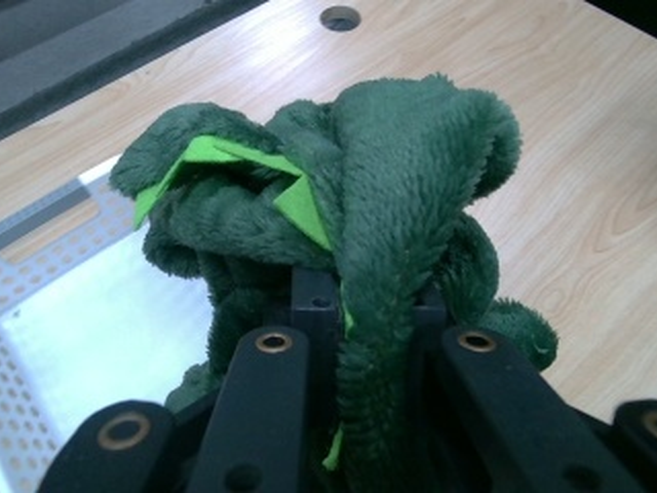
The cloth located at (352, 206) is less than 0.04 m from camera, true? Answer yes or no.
No.
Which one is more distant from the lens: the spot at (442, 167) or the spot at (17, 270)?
spot at (17, 270)
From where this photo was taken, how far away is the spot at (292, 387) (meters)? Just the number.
0.062
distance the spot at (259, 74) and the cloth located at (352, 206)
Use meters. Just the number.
0.443
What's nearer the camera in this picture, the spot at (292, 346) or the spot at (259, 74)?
spot at (292, 346)
